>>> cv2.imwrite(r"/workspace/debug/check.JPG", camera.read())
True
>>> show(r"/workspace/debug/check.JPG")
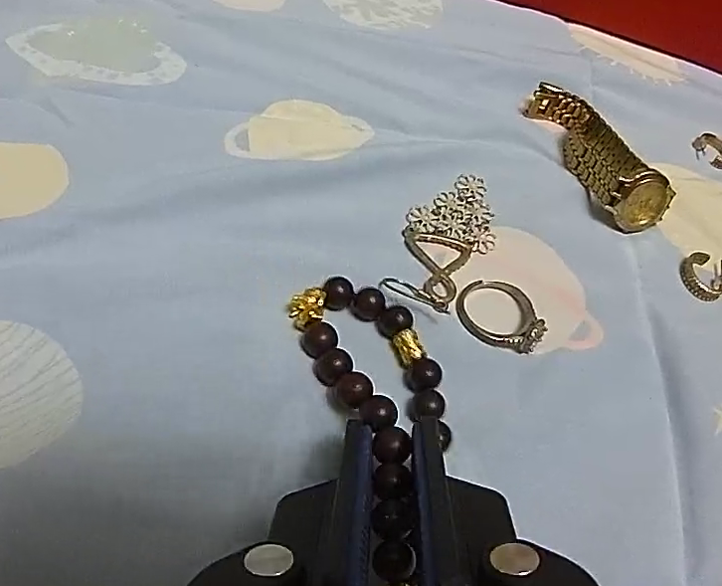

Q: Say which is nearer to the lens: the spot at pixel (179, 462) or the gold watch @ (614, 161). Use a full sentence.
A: Comparing how far the spot at pixel (179, 462) and the gold watch @ (614, 161) are from the camera, the nearer is the spot at pixel (179, 462).
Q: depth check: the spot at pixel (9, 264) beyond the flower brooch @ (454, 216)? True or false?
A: false
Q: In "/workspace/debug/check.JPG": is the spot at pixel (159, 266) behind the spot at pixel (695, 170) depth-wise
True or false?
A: false
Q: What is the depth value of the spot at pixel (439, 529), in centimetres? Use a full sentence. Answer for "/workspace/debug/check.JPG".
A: Relative to the camera, the spot at pixel (439, 529) sits at a depth of 8.1 cm.
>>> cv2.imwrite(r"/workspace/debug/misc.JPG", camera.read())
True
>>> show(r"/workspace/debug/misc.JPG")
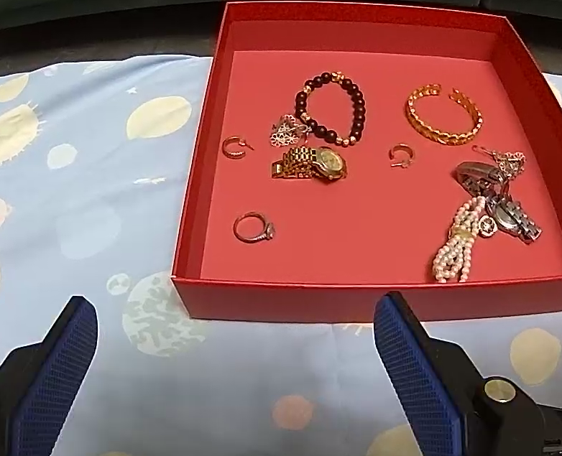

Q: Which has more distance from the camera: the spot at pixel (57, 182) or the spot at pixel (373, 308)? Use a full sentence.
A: Given the spot at pixel (373, 308) and the spot at pixel (57, 182), the farther one from the lens is the spot at pixel (57, 182).
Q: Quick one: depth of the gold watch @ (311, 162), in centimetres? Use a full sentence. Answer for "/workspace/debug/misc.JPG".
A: Measured from the camera, the gold watch @ (311, 162) is 27.3 cm away.
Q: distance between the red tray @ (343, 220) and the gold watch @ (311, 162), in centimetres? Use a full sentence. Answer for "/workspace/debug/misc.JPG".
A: From the red tray @ (343, 220) to the gold watch @ (311, 162) it is 4.1 cm.
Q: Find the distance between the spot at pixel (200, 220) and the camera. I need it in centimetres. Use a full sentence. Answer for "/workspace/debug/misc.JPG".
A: From the lens, the spot at pixel (200, 220) is about 24.6 cm away.
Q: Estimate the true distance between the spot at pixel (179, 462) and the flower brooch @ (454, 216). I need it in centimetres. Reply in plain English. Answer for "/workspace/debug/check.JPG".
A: Straight-line distance, the spot at pixel (179, 462) to the flower brooch @ (454, 216): 10.3 cm.
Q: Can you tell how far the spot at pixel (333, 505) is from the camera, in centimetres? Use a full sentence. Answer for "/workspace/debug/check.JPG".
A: From where the picture was taken, the spot at pixel (333, 505) is about 8.9 cm away.
